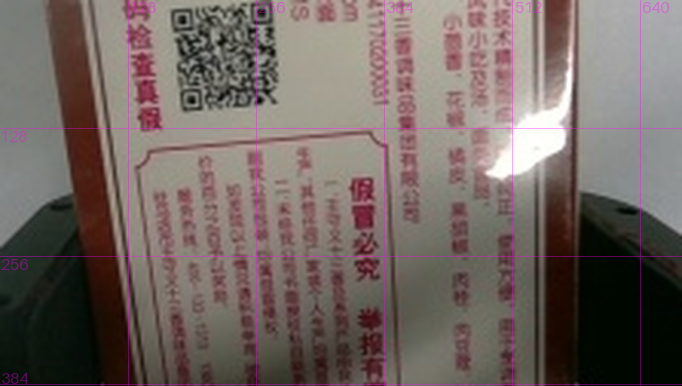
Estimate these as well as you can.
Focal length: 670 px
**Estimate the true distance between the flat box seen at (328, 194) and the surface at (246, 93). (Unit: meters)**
Roughly 0.015 m in a straight line.

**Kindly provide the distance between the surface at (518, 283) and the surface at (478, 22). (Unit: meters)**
Estimated: 0.031 m.

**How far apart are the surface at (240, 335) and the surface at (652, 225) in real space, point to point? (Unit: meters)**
My estimate is 0.050 m.

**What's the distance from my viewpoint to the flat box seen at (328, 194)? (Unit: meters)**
About 0.077 m.

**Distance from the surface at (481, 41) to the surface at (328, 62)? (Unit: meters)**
Somewhere around 0.017 m.

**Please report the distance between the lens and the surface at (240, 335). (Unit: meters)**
It's 0.080 m away.

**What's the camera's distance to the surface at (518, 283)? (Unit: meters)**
Around 0.081 m.

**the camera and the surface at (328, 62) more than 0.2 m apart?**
No

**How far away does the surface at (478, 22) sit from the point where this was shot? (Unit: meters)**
About 0.075 m from the camera.

